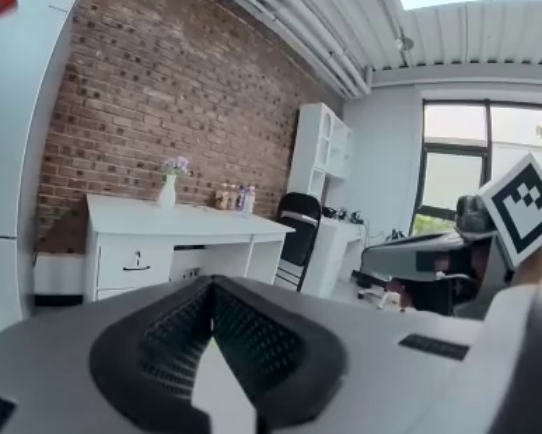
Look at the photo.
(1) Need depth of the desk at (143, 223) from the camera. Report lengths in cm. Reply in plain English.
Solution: Its depth is about 76.9 cm.
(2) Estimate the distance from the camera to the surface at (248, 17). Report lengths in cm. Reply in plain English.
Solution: 140.9 cm.
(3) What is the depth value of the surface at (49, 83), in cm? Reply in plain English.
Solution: It's roughly 37.2 cm from the lens.
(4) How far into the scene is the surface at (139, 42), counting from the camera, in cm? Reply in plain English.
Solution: About 83.9 cm from the camera.
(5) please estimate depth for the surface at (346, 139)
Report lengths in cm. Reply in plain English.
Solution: Depth: 268.2 cm.
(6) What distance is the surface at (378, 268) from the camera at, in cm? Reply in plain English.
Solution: Roughly 22.0 cm.
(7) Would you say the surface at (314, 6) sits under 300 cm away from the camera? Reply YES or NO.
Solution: YES
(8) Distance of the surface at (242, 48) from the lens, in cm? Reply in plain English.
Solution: That's 145.7 cm.
